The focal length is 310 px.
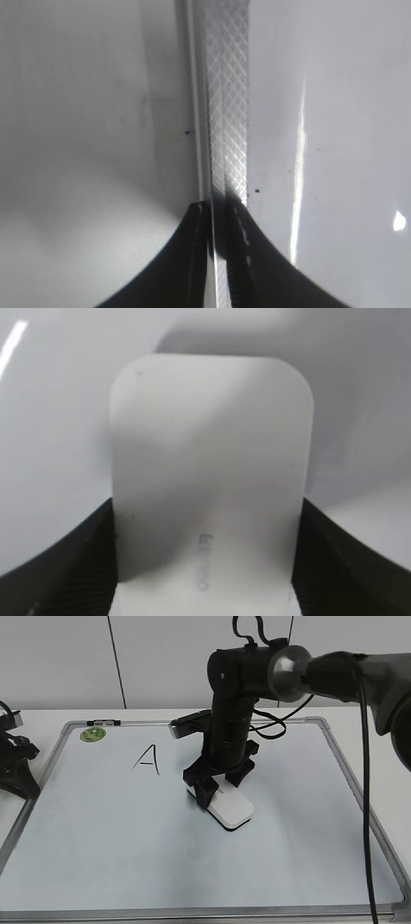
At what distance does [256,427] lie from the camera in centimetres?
9.4

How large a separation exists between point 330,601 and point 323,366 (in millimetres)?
87

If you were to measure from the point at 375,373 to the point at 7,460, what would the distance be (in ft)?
0.580

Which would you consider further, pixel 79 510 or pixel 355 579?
pixel 79 510

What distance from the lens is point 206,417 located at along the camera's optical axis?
0.310ft

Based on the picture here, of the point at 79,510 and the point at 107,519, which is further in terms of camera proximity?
the point at 79,510

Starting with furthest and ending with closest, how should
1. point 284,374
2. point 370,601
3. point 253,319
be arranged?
point 253,319
point 284,374
point 370,601

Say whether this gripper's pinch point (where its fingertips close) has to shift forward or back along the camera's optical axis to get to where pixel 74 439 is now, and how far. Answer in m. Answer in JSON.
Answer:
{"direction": "forward", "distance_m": 0.033}

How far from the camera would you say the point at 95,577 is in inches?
3.40

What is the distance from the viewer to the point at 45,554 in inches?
3.12

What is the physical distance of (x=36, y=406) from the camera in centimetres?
15.1

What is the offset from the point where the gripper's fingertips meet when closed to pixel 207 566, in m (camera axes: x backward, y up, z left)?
(0.016, -0.013, -0.001)

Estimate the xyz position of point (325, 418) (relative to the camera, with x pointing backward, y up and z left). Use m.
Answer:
(-0.134, 0.013, -0.050)

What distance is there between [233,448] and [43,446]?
0.109 metres

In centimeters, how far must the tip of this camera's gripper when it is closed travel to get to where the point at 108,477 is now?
6.2

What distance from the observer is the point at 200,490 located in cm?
9.9

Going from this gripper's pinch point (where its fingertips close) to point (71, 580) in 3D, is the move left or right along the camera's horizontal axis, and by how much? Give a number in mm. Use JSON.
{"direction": "left", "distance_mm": 29}

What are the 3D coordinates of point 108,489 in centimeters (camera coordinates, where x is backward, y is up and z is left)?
(-16.0, -2.0, 5.0)

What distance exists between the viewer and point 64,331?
138mm

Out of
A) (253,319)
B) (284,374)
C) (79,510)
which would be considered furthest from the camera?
(79,510)

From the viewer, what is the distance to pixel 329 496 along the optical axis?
0.145 meters

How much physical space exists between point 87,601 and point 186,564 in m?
0.034

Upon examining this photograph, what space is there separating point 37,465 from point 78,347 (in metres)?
0.065

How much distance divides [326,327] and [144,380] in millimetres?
76

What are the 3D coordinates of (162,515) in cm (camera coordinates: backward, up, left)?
(-10.2, -2.1, 1.4)

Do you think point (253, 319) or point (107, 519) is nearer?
point (107, 519)

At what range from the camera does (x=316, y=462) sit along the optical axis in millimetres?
141
